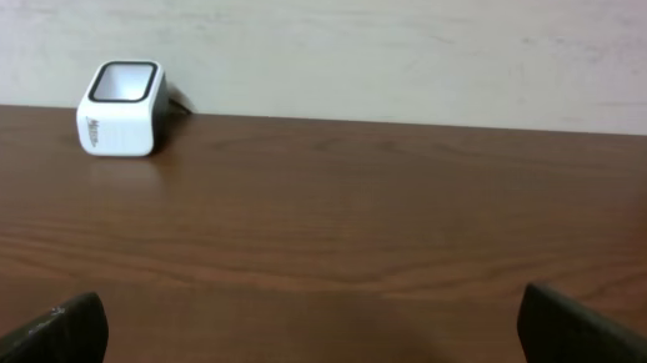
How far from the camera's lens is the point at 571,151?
0.559m

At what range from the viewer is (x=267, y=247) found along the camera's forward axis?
0.357 meters

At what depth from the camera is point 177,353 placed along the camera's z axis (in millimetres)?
263

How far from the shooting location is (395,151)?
20.91 inches

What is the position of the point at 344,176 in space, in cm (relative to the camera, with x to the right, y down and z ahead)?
(2.3, -0.6, 46.8)

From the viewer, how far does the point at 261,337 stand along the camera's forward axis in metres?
0.279

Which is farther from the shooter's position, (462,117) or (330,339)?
(462,117)

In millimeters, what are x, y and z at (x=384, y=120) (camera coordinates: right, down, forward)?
(90, -91, 610)

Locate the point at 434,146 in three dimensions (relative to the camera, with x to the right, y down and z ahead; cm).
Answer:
(14.7, -4.7, 54.8)

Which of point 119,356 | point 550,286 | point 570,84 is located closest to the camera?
point 119,356

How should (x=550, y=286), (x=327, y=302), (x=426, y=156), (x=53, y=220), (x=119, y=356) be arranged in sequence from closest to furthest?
(x=119, y=356) < (x=327, y=302) < (x=550, y=286) < (x=53, y=220) < (x=426, y=156)

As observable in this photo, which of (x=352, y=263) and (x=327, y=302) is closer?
(x=327, y=302)

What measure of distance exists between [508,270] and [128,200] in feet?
1.203

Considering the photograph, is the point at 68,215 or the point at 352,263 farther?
the point at 68,215

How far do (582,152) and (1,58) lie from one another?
827 mm

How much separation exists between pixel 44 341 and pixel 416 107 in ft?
1.894

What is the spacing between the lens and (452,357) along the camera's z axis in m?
0.276

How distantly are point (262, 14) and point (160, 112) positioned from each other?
18.8 cm

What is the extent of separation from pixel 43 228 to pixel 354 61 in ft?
1.382

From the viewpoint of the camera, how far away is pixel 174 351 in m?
0.265

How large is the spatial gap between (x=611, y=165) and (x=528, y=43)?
19.1 cm

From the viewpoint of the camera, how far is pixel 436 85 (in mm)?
583

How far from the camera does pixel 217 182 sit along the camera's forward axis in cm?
44.3
